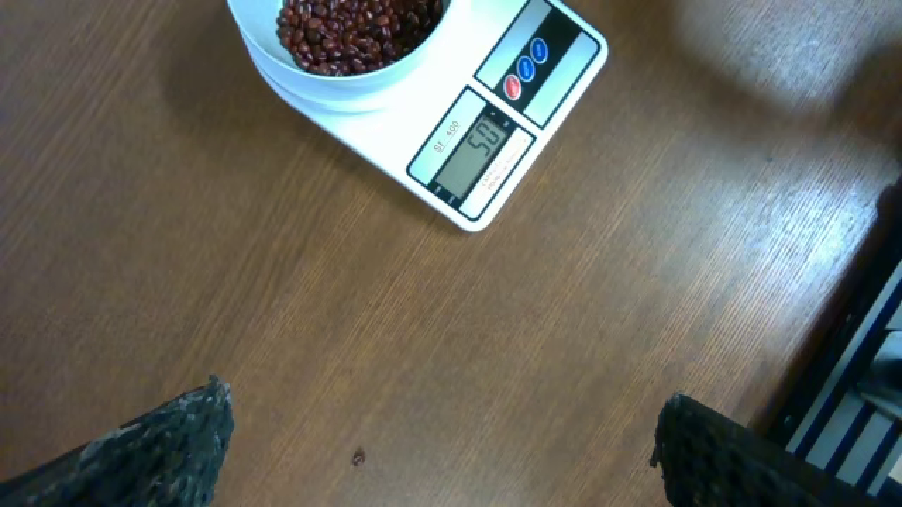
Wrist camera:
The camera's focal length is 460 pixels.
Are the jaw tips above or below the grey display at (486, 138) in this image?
Below.
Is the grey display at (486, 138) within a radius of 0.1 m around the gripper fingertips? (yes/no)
No.
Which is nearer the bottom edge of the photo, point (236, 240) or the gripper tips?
The gripper tips.
